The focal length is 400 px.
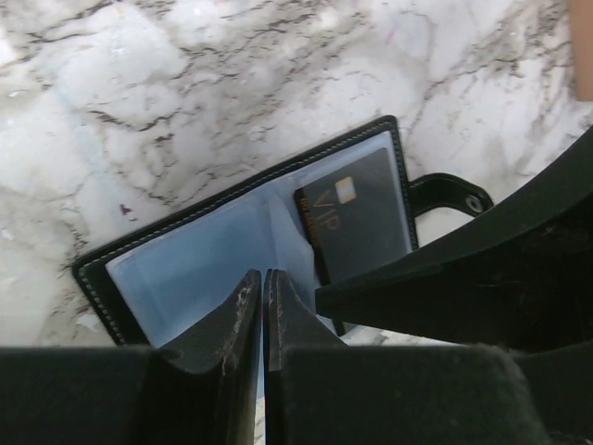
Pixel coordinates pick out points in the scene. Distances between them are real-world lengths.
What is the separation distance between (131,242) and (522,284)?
135 mm

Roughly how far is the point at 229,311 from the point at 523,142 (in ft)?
0.785

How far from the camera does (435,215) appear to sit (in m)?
0.235

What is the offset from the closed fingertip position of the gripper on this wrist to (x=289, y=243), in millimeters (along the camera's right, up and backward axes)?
(8, 11, -30)

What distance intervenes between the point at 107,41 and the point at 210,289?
0.099 m

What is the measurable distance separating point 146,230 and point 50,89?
0.058 metres

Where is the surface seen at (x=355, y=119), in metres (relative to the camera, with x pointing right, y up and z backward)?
(0.028, 0.049, -0.192)

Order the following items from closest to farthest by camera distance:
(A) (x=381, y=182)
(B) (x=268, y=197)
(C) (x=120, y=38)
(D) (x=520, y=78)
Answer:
(C) (x=120, y=38) < (B) (x=268, y=197) < (A) (x=381, y=182) < (D) (x=520, y=78)

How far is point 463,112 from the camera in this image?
0.227m

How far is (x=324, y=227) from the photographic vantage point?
0.184m

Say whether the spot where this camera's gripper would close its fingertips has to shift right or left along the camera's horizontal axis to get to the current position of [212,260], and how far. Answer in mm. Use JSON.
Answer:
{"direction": "left", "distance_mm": 23}

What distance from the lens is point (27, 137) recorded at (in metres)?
0.130

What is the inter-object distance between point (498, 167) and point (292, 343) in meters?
0.223

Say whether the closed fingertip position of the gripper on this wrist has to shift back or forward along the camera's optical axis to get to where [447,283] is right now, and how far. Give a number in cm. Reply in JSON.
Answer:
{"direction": "back", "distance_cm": 1.9}

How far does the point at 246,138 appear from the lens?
16.8cm

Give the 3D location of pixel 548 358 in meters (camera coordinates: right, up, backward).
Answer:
(0.053, -0.028, -0.084)

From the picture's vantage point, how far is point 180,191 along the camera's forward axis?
0.160 m

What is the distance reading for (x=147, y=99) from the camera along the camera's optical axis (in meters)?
0.146

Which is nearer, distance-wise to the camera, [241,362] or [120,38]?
[241,362]

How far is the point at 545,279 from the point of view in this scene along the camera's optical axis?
0.387 feet

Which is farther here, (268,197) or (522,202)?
(268,197)

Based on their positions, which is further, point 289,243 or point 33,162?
point 289,243

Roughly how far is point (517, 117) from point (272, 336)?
0.771 ft

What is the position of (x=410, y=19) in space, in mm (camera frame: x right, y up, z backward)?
(55, 98, -194)

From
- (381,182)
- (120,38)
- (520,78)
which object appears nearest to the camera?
(120,38)

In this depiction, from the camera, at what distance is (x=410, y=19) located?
194 millimetres

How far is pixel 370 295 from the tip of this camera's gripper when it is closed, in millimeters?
38
